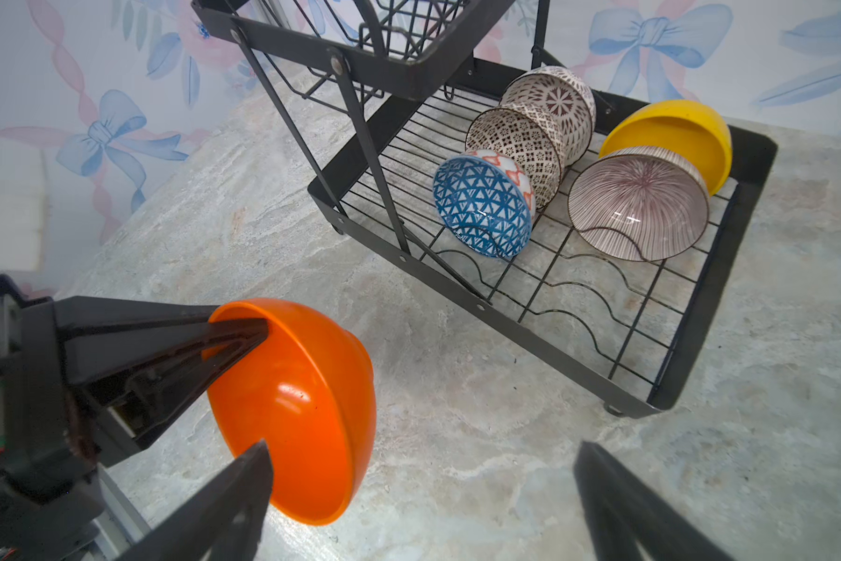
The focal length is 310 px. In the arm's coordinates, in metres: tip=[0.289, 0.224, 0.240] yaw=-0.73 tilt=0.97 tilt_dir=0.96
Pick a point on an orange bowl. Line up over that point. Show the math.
Orange bowl: at (294, 396)
Spot straight below the gripper: (462, 459)
Gap right in the picture ≈ -0.096 m
Gap up in the picture ≈ 0.034 m
Picture right, in the arm's axes = (cos(yaw), sin(yaw)) = (cos(-0.73), sin(-0.73)) = (0.745, -0.667)
Picture up, in the arm's axes = (-sin(yaw), cos(yaw)) = (0.667, 0.745)
Move = gap right × picture right + gap up × picture up = -0.096 × (0.745, -0.667) + 0.034 × (0.667, 0.745) = (-0.049, 0.089) m
Goal = tip + move = (0.289, 0.224) + (-0.049, 0.089) = (0.240, 0.313) m
Distance to move = √((-0.049)² + 0.089²) = 0.102 m
Lined up before the move (within 0.02 m)? 0.102 ≥ 0.02, so no
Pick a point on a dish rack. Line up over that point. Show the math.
Dish rack: at (615, 320)
Spot straight below the gripper: (462, 459)
Gap right in the picture ≈ 0.162 m
Gap up in the picture ≈ 0.117 m
Picture right, in the arm's axes = (cos(yaw), sin(yaw)) = (cos(-0.73), sin(-0.73)) = (0.745, -0.667)
Picture up, in the arm's axes = (-sin(yaw), cos(yaw)) = (0.667, 0.745)
Move = gap right × picture right + gap up × picture up = 0.162 × (0.745, -0.667) + 0.117 × (0.667, 0.745) = (0.199, -0.021) m
Goal = tip + move = (0.289, 0.224) + (0.199, -0.021) = (0.488, 0.203) m
Distance to move = √(0.199² + (-0.021)²) = 0.200 m
Lined up before the move (within 0.02 m)? 0.200 ≥ 0.02, so no
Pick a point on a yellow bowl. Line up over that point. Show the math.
Yellow bowl: at (680, 125)
Spot straight below the gripper: (462, 459)
Gap right in the picture ≈ 0.216 m
Gap up in the picture ≈ 0.247 m
Picture right, in the arm's axes = (cos(yaw), sin(yaw)) = (cos(-0.73), sin(-0.73)) = (0.745, -0.667)
Picture up, in the arm's axes = (-sin(yaw), cos(yaw)) = (0.667, 0.745)
Move = gap right × picture right + gap up × picture up = 0.216 × (0.745, -0.667) + 0.247 × (0.667, 0.745) = (0.326, 0.040) m
Goal = tip + move = (0.289, 0.224) + (0.326, 0.040) = (0.615, 0.264) m
Distance to move = √(0.326² + 0.040²) = 0.328 m
Lined up before the move (within 0.02 m)? 0.328 ≥ 0.02, so no
